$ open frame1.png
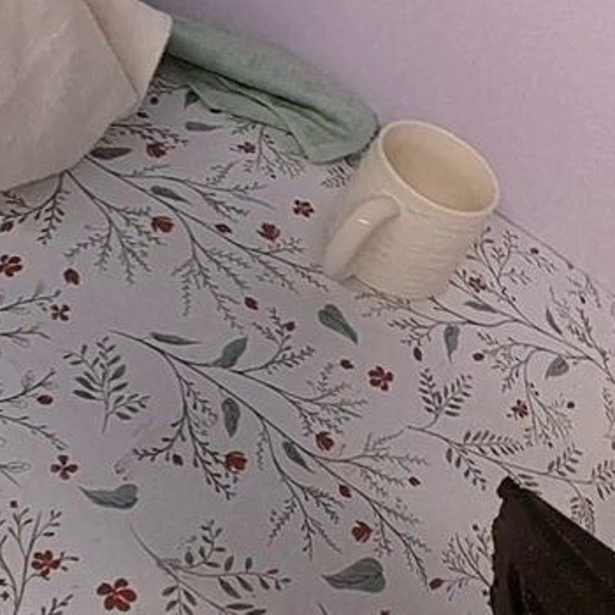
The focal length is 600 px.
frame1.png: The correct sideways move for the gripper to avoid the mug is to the left.
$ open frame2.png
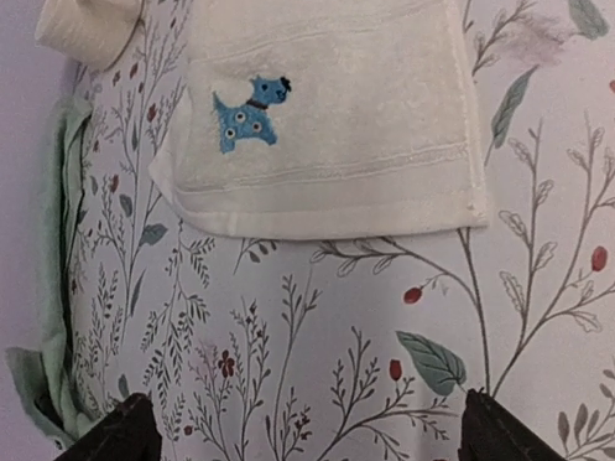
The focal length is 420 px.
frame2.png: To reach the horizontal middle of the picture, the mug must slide right.
